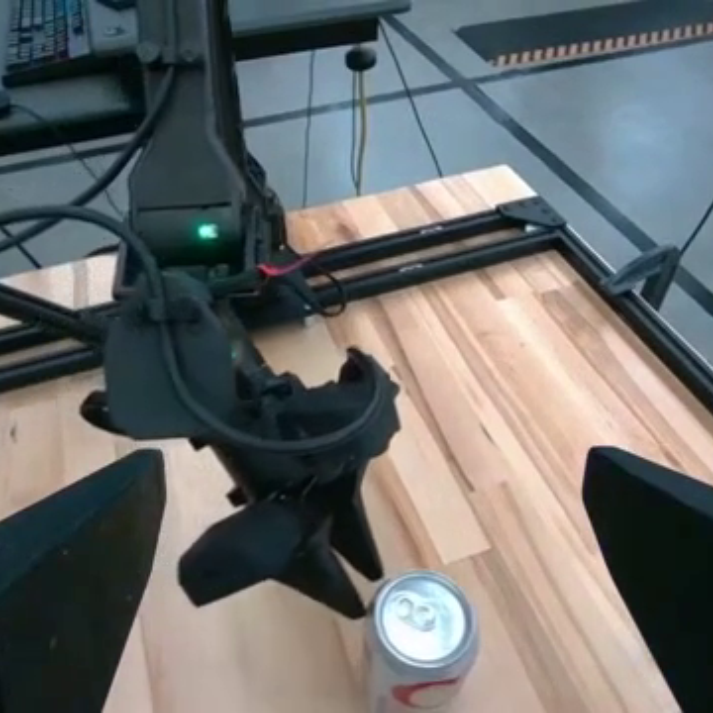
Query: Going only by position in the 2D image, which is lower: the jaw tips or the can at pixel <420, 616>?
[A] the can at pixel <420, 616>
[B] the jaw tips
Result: [A]
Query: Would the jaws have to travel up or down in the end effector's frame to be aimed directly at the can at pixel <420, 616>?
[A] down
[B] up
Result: [A]
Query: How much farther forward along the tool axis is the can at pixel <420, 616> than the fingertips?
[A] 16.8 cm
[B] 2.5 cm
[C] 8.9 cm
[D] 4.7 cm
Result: [A]
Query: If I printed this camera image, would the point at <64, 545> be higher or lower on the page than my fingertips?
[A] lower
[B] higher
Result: [A]
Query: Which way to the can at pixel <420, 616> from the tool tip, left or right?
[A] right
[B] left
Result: [A]
